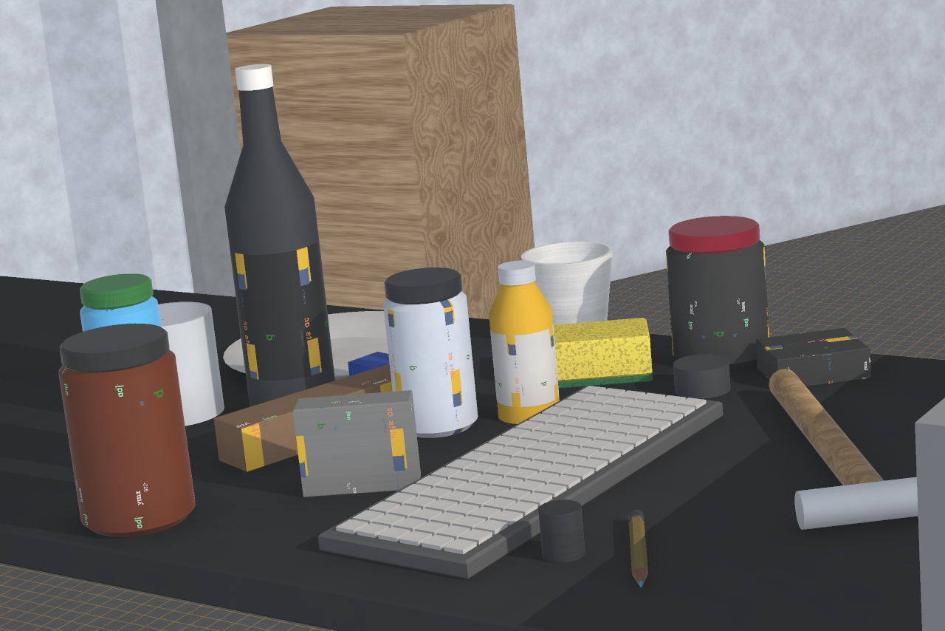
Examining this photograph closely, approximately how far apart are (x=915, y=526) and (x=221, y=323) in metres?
0.891

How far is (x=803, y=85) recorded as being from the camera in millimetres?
5429

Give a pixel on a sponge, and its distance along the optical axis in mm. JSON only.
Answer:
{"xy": [602, 352], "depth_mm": 1740}

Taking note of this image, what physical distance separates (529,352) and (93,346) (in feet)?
1.203

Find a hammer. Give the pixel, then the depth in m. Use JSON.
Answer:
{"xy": [844, 462], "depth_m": 1.448}

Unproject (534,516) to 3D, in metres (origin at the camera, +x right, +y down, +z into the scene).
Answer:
(0.043, 0.141, 1.427)

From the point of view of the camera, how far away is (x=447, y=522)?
1.423 metres

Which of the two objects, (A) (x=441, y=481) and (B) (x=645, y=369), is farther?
(B) (x=645, y=369)

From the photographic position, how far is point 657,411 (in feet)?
5.299

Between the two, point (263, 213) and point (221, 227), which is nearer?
point (263, 213)

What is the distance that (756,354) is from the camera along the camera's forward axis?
176.1 cm

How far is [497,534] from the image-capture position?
1400 mm

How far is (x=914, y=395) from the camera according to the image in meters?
1.647

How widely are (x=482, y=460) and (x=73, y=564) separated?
1.035 feet

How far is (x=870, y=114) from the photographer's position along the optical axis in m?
5.556

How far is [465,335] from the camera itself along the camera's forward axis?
1.646m

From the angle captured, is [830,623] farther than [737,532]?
No

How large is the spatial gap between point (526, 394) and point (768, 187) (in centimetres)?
387.7

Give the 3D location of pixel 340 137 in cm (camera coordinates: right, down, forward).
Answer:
(-27.0, -36.5, 414.1)
